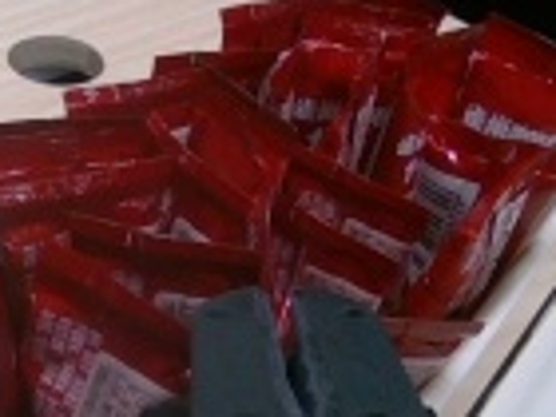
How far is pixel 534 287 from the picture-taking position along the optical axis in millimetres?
192

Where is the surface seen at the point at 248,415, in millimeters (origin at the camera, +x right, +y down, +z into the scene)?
(-3, 19, 79)

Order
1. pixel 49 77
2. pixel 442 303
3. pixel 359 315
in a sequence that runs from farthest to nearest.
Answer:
pixel 49 77 → pixel 442 303 → pixel 359 315

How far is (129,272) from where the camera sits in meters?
0.116

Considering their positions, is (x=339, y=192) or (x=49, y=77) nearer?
(x=339, y=192)

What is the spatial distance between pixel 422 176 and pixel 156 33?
1.155 ft

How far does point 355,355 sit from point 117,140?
0.194 ft

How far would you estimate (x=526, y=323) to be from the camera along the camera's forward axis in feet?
0.596

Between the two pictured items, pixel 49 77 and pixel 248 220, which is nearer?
pixel 248 220

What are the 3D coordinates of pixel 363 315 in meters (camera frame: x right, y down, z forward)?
(0.010, 0.013, 0.103)

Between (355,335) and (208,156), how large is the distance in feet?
0.169

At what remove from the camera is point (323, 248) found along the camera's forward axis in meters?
0.137

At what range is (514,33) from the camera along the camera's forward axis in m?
0.191

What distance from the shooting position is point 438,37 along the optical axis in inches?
7.49

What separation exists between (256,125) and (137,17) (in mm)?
376

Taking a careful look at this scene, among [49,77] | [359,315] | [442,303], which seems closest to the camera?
[359,315]

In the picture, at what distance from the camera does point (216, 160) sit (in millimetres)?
139

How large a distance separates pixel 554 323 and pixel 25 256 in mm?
110

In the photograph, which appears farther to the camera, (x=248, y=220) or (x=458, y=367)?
(x=458, y=367)

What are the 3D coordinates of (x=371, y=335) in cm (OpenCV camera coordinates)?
(1.0, 1.4, 9.7)

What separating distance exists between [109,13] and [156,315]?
41.2 cm

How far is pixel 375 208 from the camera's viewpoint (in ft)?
0.482

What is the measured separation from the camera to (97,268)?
4.50 inches
